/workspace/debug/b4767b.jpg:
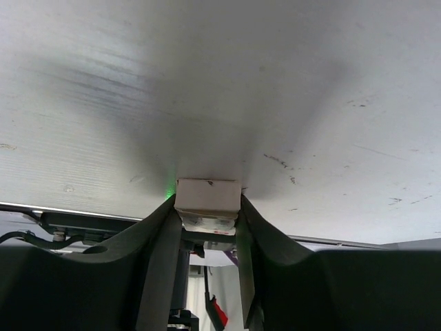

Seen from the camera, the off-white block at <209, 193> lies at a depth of 12.4 cm.
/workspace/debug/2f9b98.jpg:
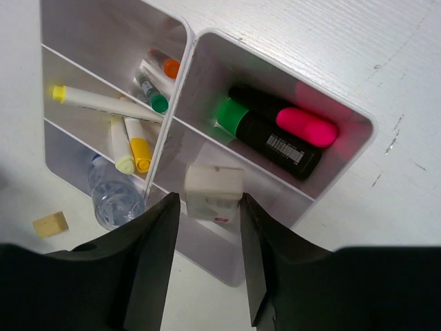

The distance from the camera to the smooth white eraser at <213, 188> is 12.8 cm.
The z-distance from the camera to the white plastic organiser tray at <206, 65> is 15.3 cm.
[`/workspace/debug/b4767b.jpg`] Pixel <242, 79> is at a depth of 6.1 cm.
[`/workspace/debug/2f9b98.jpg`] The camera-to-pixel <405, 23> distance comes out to 22.6 cm.
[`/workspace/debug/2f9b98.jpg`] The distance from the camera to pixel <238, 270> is 22.7 cm.
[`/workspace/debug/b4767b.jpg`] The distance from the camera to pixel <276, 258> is 6.4 cm.
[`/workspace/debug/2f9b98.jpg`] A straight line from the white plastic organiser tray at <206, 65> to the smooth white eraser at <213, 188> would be 7.2 cm long.
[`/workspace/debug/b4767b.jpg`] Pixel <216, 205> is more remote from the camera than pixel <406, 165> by 2.2 cm.
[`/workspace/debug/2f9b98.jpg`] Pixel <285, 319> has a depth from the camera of 6.3 cm.
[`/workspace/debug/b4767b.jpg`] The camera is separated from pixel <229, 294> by 97.5 cm.
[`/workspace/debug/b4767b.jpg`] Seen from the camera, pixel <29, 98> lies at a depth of 7.0 cm.
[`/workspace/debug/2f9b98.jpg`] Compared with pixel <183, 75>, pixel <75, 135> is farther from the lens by 5.6 cm.
